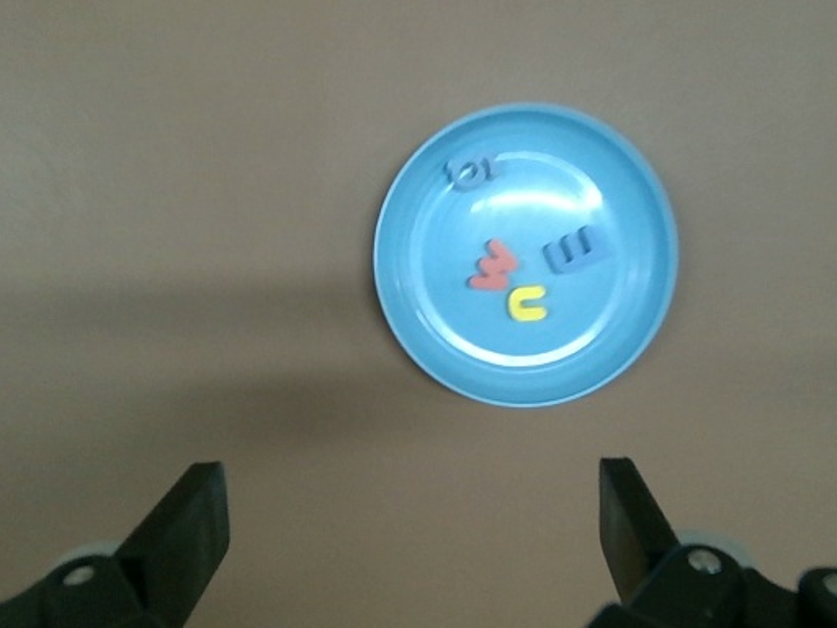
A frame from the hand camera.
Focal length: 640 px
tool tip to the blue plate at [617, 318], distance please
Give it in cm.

28.9 cm

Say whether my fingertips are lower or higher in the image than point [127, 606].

higher

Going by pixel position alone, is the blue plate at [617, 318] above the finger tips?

yes

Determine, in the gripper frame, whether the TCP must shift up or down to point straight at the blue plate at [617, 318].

down

